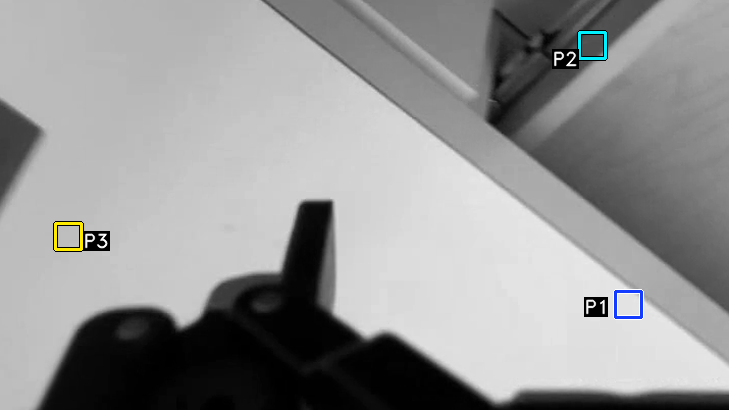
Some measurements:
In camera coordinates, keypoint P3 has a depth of 37.3 centimetres.
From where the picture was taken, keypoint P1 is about 32.1 centimetres away.
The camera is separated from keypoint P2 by 35.7 centimetres.
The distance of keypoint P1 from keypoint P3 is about 26.3 centimetres.
